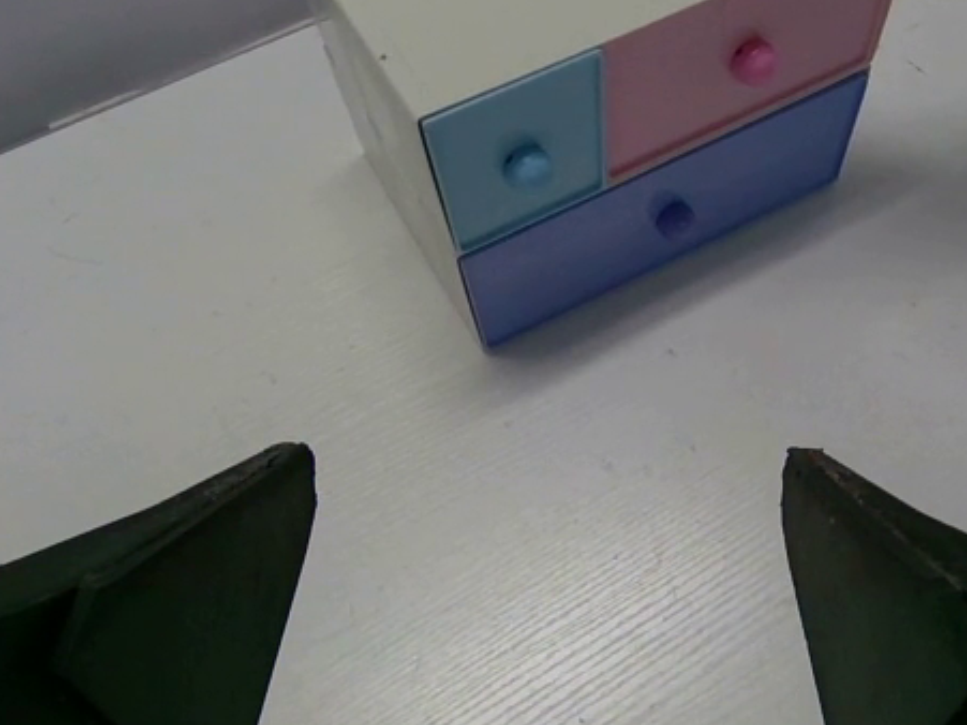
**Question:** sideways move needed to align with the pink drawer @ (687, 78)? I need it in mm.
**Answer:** Right: 51 mm

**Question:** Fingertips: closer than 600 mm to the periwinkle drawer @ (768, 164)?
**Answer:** Yes

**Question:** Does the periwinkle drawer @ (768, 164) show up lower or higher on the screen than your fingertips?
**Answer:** Higher

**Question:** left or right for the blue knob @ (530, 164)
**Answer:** Left

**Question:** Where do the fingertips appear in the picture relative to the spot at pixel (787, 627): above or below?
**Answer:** Above

